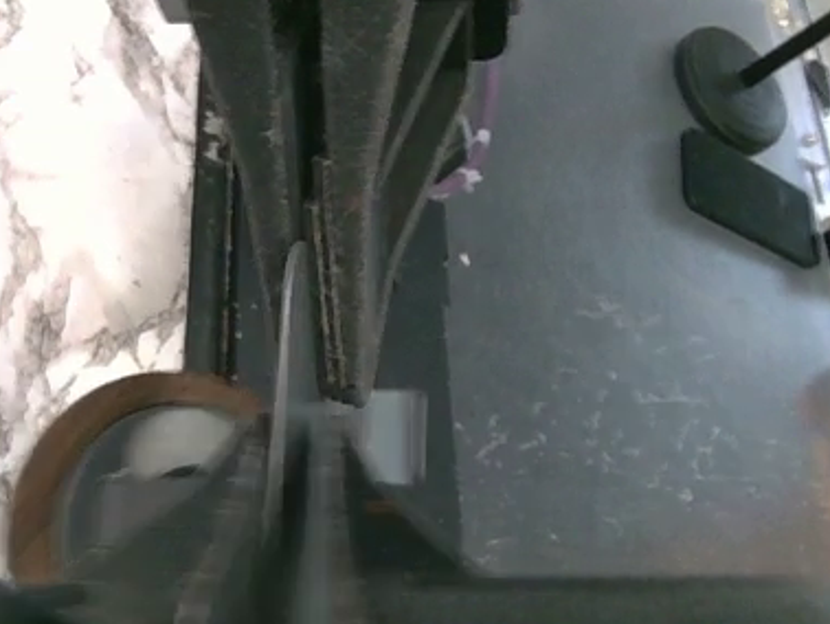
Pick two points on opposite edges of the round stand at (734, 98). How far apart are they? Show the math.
Actual size ≈ 11.1 cm
Edge pixels: (689, 34), (769, 147)
Size in the image = √((769 − 689)² + (147 − 34)²) = 138 px
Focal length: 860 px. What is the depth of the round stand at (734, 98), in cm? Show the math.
Distance from the camera = focal length × actual size ÷ size in the image = 860 × 11.1 ÷ 138 = 69.2 cm
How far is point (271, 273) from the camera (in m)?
0.149
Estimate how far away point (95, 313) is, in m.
0.382
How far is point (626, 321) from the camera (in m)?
0.549
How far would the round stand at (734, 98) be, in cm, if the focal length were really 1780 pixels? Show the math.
Distance from the camera = focal length × actual size ÷ size in the image = 1780 × 11.1 ÷ 138 = 143.2 cm
